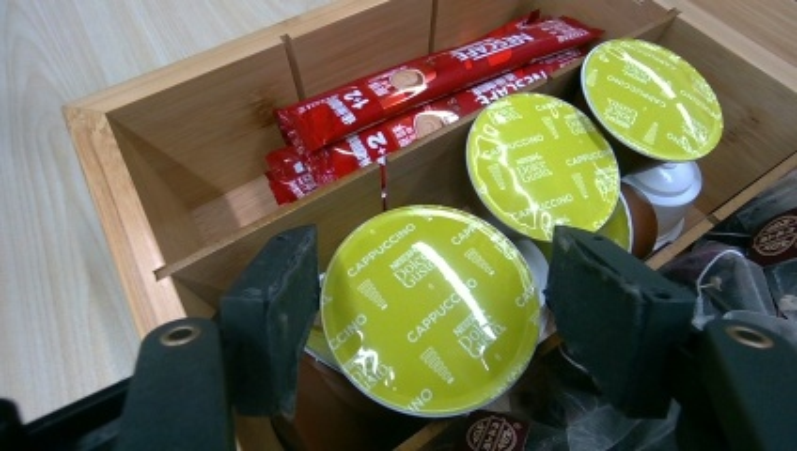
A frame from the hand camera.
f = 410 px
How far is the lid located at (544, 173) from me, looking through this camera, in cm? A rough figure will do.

13

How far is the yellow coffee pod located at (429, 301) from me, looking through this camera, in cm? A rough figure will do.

9

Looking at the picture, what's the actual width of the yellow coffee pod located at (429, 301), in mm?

45

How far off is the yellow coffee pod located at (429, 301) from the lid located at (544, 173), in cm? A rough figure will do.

6

